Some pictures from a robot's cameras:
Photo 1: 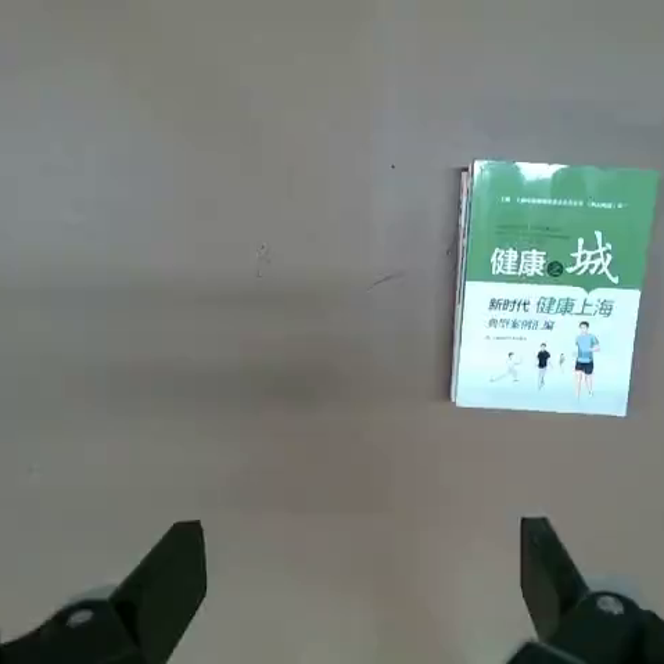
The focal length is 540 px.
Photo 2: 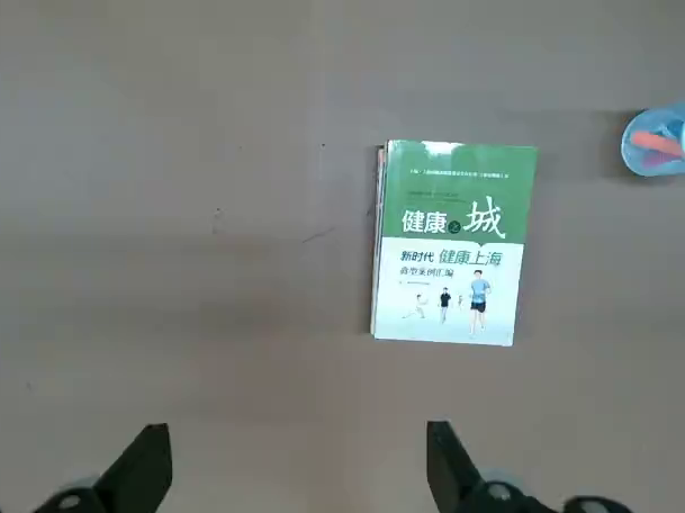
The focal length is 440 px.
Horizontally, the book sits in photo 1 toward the right.
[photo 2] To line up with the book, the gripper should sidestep right.
